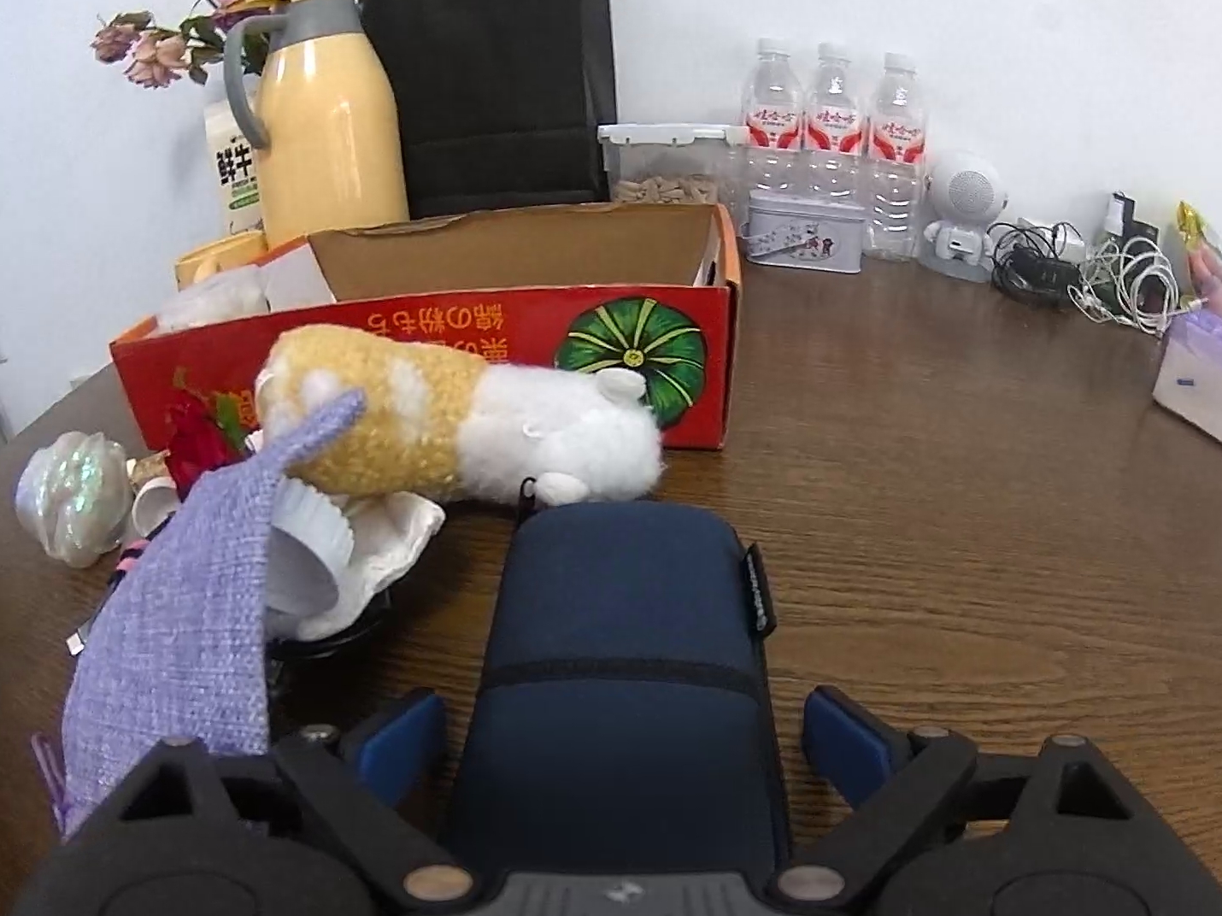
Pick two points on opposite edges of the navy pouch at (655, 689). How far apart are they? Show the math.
Physical size ≈ 5.9 cm
Opposite edges: (479, 682), (769, 695)
Apparent size = √((769 − 479)² + (695 − 682)²) = 290 px
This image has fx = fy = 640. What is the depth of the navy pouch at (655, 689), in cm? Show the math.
Depth = focal length × physical size / apparent size = 640 × 5.9 / 290 = 13.0 cm
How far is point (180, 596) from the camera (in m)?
0.112
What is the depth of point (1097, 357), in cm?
38.9
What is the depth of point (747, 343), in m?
0.368
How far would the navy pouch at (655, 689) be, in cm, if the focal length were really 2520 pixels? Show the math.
Depth = focal length × physical size / apparent size = 2520 × 5.9 / 290 = 51.3 cm
